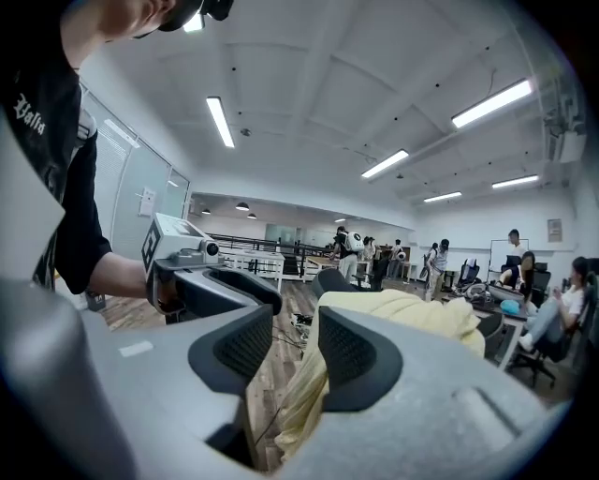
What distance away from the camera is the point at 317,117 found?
95.98 inches

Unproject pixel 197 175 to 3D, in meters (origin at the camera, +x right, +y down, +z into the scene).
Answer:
(-2.695, -1.663, 3.232)

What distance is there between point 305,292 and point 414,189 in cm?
500.0

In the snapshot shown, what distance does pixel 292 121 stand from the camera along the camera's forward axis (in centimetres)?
261.0

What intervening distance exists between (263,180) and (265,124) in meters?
1.42

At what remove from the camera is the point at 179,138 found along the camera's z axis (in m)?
2.12

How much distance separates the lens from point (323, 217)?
5.36m

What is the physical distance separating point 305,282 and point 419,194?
199.47 inches

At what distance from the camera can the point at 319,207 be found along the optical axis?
399.6 cm

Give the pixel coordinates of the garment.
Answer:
(401, 315)

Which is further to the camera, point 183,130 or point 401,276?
point 401,276

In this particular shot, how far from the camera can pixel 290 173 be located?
379.8cm

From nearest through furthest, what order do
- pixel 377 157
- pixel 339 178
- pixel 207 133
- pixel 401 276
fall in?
pixel 207 133 < pixel 377 157 < pixel 339 178 < pixel 401 276

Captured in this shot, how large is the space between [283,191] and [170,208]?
2.80 metres

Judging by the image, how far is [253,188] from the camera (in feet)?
11.77

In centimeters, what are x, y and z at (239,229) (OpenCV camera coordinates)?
(-212.1, -27.7, 499.7)

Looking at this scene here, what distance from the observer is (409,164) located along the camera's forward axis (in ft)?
9.40

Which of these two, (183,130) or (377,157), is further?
(377,157)
